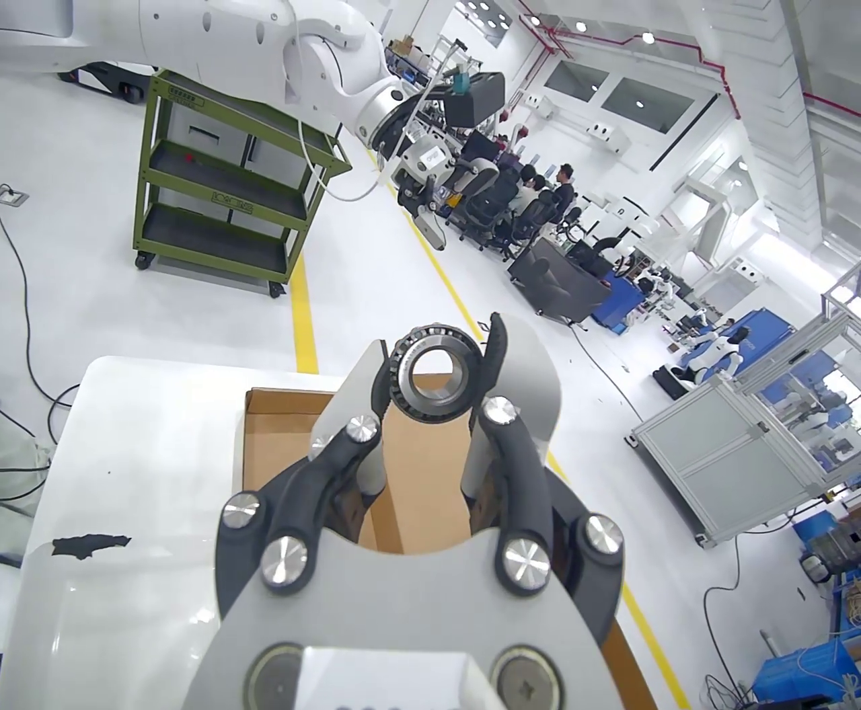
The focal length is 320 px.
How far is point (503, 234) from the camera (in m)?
3.735
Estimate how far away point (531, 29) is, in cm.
625.4
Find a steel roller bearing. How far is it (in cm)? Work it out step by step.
Pixel: (440, 405)
Endpoints: (435, 324), (435, 423)
Span in pixels = 423 - 324 = 99 px
Physical span: about 3.7 cm
Distance = focal length * physical span / span in pixels = 320 * 3.7 / 99 = 12.0 cm
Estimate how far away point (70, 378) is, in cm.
92.6
